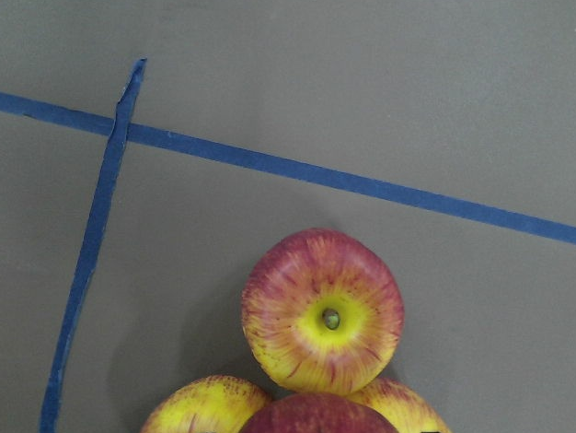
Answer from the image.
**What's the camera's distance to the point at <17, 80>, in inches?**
The point at <17, 80> appears at a camera distance of 8.7 in.

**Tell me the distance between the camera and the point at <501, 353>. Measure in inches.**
The photo places the point at <501, 353> at a depth of 9.2 in.

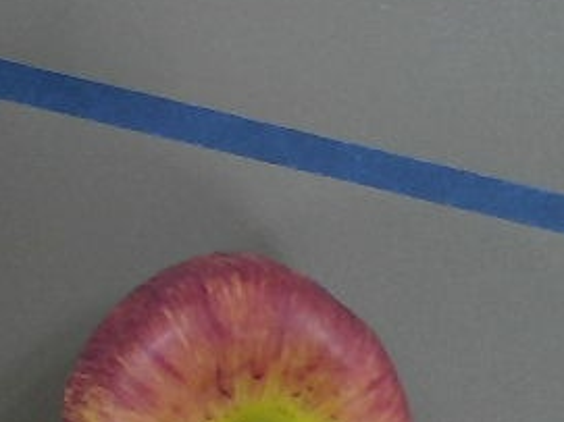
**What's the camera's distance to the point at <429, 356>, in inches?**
The point at <429, 356> appears at a camera distance of 9.7 in.

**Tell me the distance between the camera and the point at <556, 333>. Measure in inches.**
The photo places the point at <556, 333> at a depth of 10.0 in.

